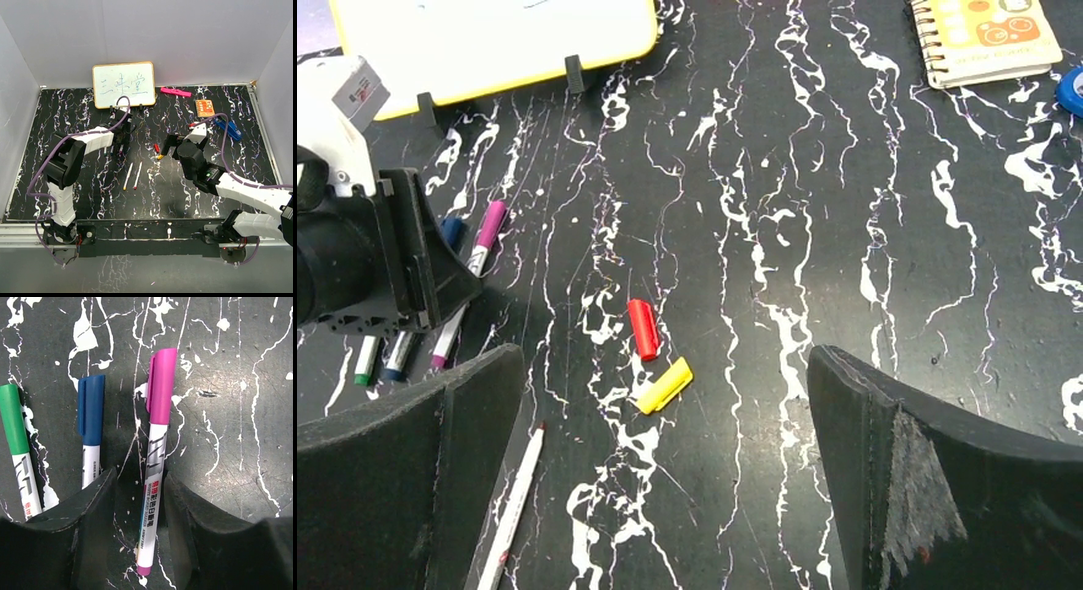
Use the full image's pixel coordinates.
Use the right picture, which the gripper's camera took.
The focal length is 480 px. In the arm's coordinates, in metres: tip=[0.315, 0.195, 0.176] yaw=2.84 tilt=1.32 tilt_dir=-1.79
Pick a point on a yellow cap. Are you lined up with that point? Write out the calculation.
Yellow cap: at (664, 385)
Where the gripper would land if lowered straight down: (748, 432)
Offset right in the image ≈ -0.049 m
Offset up in the image ≈ 0.030 m
Image right, in the arm's axes = (cos(yaw), sin(yaw)) = (cos(2.84), sin(2.84)) = (-0.955, 0.297)
Image up, in the arm's axes = (-sin(yaw), cos(yaw)) = (-0.297, -0.955)
Move = offset right × image right + offset up × image up = -0.049 × (-0.955, 0.297) + 0.030 × (-0.297, -0.955) = (0.038, -0.043) m
Target = tip + move = (0.315, 0.195) + (0.038, -0.043) = (0.353, 0.152) m
Length of the move = √(0.038² + (-0.043)²) = 0.057 m
Lined up (within 0.02 m)? 0.057 ≥ 0.02, so no
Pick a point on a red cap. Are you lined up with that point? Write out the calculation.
Red cap: at (644, 329)
Where the gripper would land if lowered straight down: (748, 432)
Offset right in the image ≈ -0.064 m
Offset up in the image ≈ 0.069 m
Image right, in the arm's axes = (cos(yaw), sin(yaw)) = (cos(2.84), sin(2.84)) = (-0.955, 0.297)
Image up, in the arm's axes = (-sin(yaw), cos(yaw)) = (-0.297, -0.955)
Move = offset right × image right + offset up × image up = -0.064 × (-0.955, 0.297) + 0.069 × (-0.297, -0.955) = (0.041, -0.085) m
Target = tip + move = (0.315, 0.195) + (0.041, -0.085) = (0.356, 0.110) m
Length of the move = √(0.041² + (-0.085)²) = 0.094 m
Lined up (within 0.02 m)? 0.094 ≥ 0.02, so no
